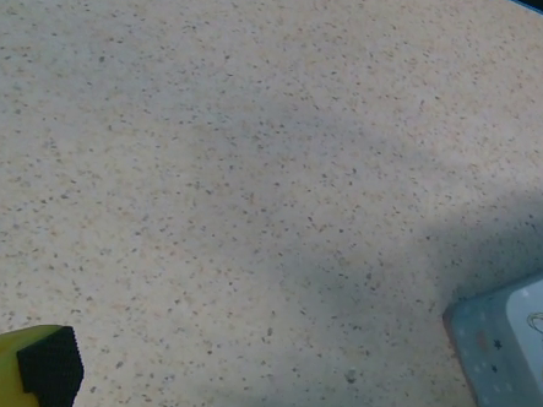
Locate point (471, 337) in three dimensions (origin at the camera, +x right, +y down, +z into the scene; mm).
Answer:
(139, 93, 327)

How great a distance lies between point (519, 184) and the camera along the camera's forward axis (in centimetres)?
41.7

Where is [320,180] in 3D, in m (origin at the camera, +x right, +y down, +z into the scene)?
(0.039, -0.018, 0.371)

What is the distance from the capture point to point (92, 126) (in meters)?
0.34

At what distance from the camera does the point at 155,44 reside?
374 millimetres

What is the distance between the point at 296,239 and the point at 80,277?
5.71 inches

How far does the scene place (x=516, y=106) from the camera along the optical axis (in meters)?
0.45

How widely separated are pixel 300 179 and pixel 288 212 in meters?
0.03

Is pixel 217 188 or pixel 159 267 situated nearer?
pixel 159 267

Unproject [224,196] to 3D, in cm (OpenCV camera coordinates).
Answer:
(-3.3, -0.5, 34.9)

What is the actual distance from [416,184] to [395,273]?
0.08 m

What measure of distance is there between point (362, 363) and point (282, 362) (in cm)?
5.7

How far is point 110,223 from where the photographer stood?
324 millimetres

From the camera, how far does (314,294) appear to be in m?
0.34

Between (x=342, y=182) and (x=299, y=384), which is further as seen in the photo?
(x=342, y=182)

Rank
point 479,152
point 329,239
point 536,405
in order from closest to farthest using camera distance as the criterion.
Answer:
point 536,405 → point 329,239 → point 479,152

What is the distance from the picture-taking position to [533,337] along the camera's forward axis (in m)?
0.28

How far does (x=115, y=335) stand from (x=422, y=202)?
248 mm

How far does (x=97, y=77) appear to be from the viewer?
354 millimetres

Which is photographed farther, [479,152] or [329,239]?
[479,152]

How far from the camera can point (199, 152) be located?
355 millimetres

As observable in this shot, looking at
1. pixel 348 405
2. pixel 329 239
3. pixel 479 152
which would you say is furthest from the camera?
pixel 479 152
